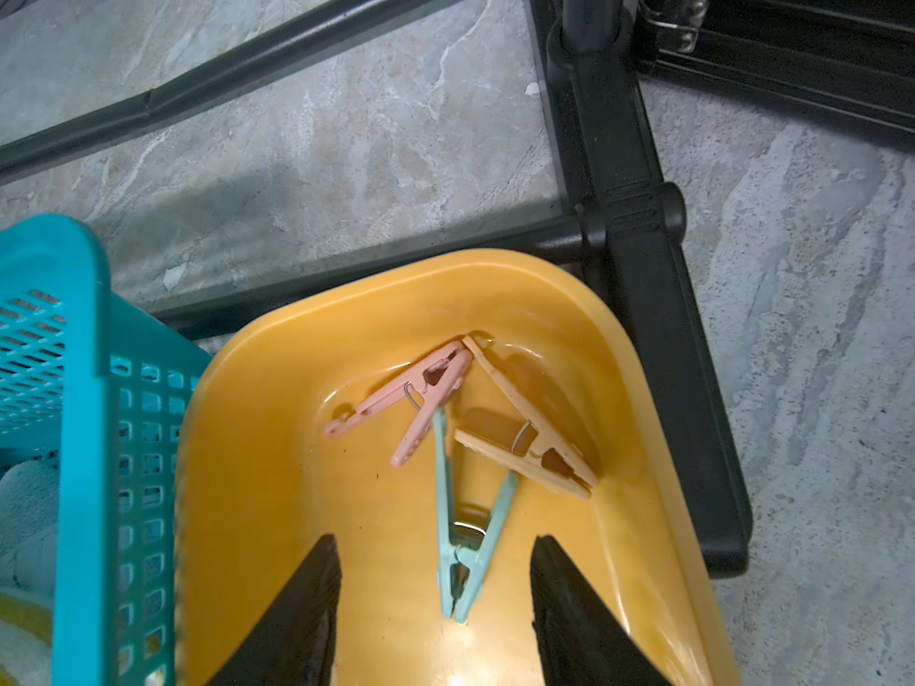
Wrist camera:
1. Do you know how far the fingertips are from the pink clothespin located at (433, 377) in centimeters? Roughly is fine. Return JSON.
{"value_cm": 10}
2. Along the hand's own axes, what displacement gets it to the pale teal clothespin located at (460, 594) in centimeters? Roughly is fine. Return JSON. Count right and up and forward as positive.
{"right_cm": 1, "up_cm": -8, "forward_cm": 4}
